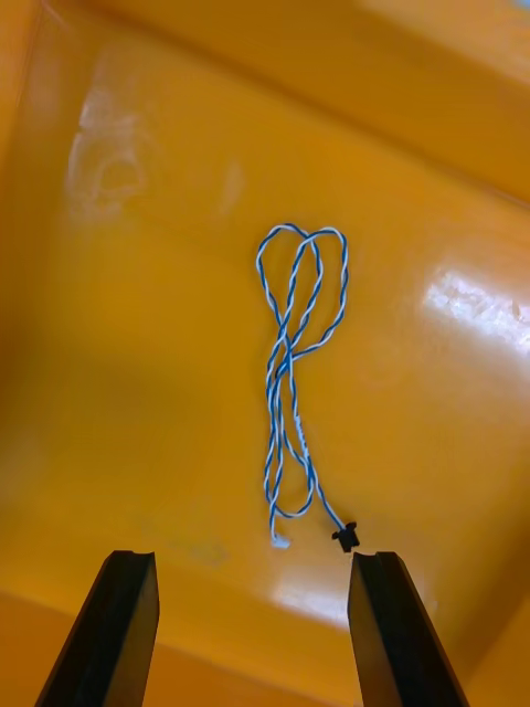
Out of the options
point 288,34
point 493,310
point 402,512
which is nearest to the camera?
point 288,34

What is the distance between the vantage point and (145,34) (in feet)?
0.532

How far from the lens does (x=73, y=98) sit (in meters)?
0.168

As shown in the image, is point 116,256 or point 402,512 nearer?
point 116,256

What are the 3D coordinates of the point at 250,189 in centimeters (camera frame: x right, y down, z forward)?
(-0.2, -6.6, 17.5)

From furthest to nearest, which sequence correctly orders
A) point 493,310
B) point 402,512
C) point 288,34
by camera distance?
point 402,512 > point 493,310 > point 288,34

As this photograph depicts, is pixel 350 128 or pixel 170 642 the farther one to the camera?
pixel 170 642

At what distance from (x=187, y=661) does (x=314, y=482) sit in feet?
0.402

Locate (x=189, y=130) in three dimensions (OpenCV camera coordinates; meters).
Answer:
(-0.026, -0.087, 0.170)

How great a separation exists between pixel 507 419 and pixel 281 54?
0.590ft

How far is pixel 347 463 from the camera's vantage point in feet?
0.661

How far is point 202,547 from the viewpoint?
0.213 m

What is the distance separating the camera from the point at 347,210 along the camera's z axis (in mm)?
176

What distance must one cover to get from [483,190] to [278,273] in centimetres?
8.8

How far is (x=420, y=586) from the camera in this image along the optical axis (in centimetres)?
21.8

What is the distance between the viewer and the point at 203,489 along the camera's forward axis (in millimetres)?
206

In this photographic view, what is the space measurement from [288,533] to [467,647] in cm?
11.8

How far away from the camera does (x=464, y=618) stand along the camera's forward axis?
222mm

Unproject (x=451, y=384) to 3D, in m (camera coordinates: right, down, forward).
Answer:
(0.087, 0.014, 0.192)

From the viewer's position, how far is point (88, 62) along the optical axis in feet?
0.540

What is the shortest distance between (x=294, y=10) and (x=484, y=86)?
75mm

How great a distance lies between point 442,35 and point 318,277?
0.095m
